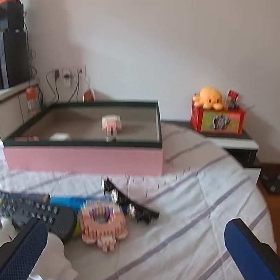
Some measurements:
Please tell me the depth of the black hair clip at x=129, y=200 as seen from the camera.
Close to 25.3 centimeters.

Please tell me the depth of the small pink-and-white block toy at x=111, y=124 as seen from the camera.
Close to 46.6 centimeters.

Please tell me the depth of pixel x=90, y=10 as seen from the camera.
Close to 121.5 centimeters.

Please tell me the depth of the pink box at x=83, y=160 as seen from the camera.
Close to 32.8 centimeters.

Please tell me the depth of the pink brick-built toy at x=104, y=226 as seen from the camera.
Close to 21.0 centimeters.

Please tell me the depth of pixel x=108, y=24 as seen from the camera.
Close to 125.7 centimeters.

